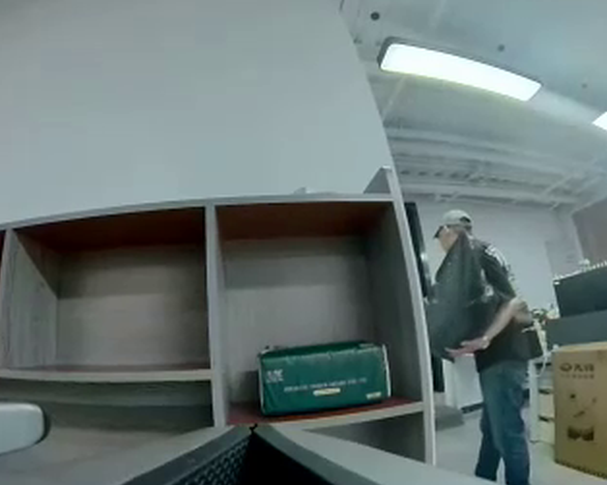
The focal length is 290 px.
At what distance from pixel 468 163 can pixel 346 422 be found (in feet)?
12.937

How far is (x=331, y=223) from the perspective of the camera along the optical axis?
460 millimetres

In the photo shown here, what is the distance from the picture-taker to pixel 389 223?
42.0 centimetres

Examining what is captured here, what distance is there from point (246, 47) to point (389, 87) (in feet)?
6.316

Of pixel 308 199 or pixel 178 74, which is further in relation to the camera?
pixel 178 74

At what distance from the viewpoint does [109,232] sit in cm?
38.0

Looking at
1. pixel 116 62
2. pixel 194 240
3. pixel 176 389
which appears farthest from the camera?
pixel 116 62

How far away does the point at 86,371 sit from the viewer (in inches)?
10.35

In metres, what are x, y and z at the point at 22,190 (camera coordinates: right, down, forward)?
(-0.571, -0.132, 0.444)

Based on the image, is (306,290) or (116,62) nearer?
(306,290)

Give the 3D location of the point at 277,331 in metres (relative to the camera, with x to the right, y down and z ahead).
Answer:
(-0.040, 0.140, 0.446)

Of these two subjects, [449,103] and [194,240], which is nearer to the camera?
[194,240]

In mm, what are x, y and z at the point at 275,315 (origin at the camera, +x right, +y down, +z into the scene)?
(-44, 117, 454)

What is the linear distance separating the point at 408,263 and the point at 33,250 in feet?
1.829

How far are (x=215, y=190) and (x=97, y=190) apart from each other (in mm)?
231

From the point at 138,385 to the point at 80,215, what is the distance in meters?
0.264

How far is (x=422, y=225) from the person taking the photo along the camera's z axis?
3858 mm

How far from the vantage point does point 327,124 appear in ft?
2.009

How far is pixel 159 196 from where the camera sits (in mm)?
489

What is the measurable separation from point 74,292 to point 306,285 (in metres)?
0.407

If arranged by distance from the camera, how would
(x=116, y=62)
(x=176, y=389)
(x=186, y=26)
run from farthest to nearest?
1. (x=186, y=26)
2. (x=116, y=62)
3. (x=176, y=389)

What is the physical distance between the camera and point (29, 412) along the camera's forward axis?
0.082 m

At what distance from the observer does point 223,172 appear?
20.77 inches
